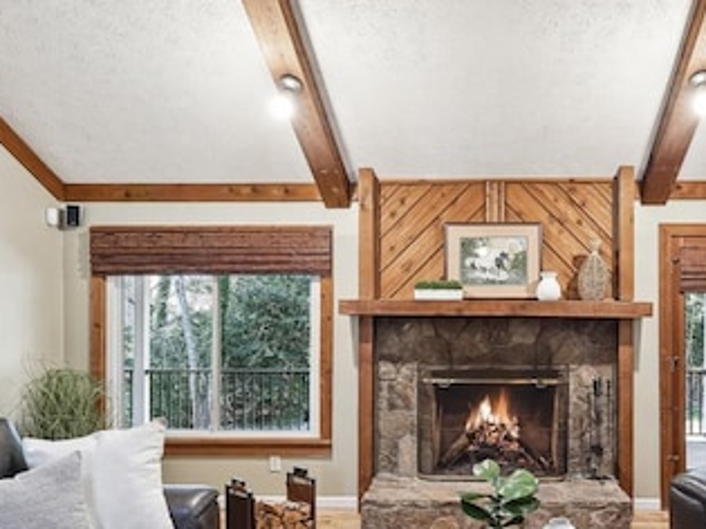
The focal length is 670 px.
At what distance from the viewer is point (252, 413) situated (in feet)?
17.5

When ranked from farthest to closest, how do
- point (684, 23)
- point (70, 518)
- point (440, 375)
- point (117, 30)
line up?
point (440, 375) → point (117, 30) → point (684, 23) → point (70, 518)

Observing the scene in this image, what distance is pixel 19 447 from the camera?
3.09 m

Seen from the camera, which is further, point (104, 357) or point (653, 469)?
point (104, 357)

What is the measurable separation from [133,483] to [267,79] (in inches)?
95.6

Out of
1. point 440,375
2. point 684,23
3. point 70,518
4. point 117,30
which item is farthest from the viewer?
point 440,375

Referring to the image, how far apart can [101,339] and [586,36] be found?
3976 millimetres

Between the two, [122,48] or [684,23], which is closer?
[684,23]

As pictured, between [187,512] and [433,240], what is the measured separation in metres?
2.68

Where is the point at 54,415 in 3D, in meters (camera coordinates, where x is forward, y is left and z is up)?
(4.74, 1.87, -1.00)

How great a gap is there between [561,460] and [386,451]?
1253 mm

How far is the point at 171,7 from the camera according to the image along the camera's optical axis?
382 centimetres

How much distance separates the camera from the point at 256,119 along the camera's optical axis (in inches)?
181

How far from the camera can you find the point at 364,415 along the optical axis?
4825 millimetres

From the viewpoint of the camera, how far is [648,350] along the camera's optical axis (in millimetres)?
4522

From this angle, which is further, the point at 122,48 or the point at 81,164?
the point at 81,164

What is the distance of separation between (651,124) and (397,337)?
2236 millimetres

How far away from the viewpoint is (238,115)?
15.0ft

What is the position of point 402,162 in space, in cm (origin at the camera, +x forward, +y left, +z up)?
(484, -38, 70)

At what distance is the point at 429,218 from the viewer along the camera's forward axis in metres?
4.98

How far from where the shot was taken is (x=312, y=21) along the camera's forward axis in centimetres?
378

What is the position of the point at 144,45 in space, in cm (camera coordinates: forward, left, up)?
(410, 107, 116)

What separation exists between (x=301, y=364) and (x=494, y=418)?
1542mm
